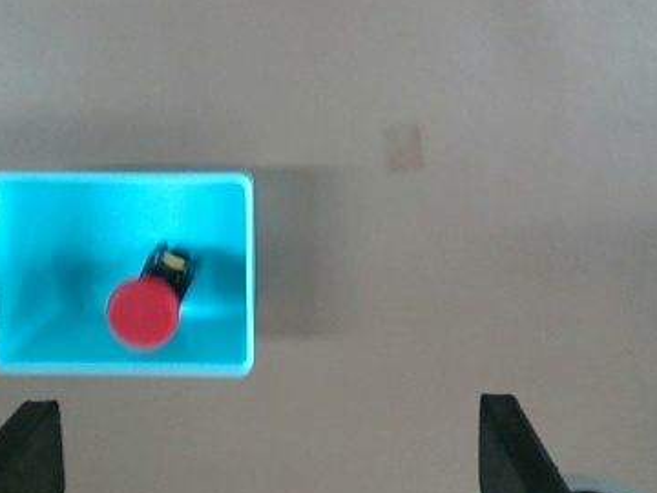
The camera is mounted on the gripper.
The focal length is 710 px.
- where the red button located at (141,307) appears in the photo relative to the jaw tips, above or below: above
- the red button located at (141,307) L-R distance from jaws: left 83mm
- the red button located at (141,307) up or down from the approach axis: down
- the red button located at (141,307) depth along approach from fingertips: 200mm
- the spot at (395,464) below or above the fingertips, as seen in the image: below
